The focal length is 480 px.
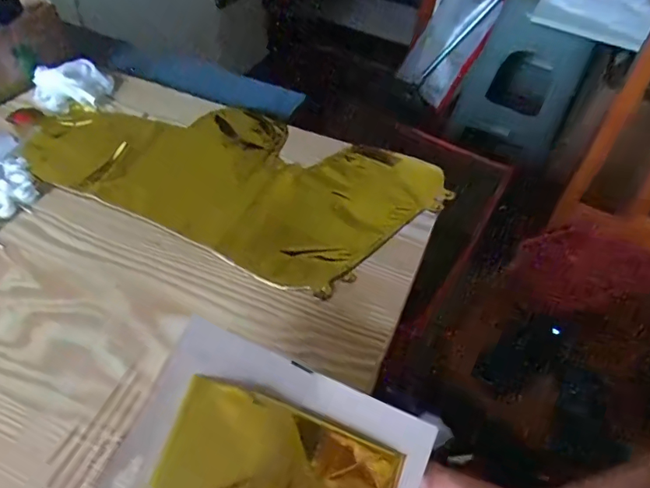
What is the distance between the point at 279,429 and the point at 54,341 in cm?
19.6

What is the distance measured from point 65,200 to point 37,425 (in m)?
0.220

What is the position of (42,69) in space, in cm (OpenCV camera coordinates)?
(-33.3, -20.4, 56.3)

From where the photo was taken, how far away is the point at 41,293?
0.378m

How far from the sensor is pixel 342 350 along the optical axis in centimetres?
36.7

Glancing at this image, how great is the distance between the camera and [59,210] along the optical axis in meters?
0.442

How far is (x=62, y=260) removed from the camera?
402mm

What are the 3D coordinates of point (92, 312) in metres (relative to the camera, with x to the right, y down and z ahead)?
(-0.184, 0.055, 0.370)

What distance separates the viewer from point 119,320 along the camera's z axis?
36.8cm

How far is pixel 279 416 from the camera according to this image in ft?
0.904

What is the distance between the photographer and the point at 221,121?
0.552 m

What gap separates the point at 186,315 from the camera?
1.226 feet

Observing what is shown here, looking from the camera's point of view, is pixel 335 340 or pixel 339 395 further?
pixel 335 340

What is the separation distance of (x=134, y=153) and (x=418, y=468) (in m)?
0.452

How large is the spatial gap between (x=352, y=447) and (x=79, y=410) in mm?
189

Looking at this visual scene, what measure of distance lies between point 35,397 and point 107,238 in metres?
0.149

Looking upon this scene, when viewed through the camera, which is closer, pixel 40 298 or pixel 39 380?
pixel 39 380

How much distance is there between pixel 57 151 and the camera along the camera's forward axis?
521mm

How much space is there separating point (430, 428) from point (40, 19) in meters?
0.590

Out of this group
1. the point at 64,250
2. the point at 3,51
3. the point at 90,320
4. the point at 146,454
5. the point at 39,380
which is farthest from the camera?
the point at 3,51

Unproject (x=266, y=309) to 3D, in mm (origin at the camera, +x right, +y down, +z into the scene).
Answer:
(-48, 53, 385)

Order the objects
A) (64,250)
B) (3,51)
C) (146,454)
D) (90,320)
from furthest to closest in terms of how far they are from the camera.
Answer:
(3,51)
(64,250)
(90,320)
(146,454)
